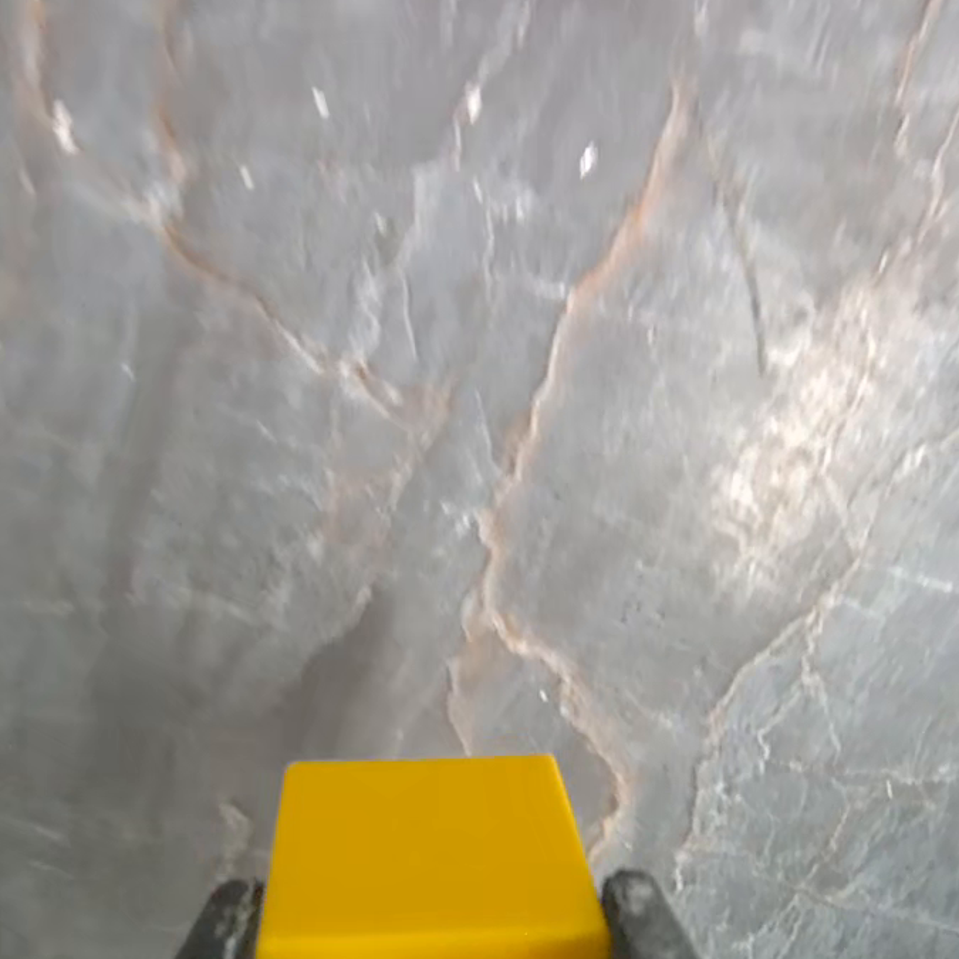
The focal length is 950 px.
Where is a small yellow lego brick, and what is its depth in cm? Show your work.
Location: (432, 931)
Opposite edges: (258, 945), (607, 936)
Span in pixels = √((607 - 258)² + (945 - 936)²) = 349 px
Actual span ≈ 3.0 cm
Distance = focal length · actual span / span in pixels = 950 · 3.0 / 349 = 8.2 cm
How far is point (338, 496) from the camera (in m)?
0.144
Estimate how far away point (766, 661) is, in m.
0.151
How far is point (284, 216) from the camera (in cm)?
13.9
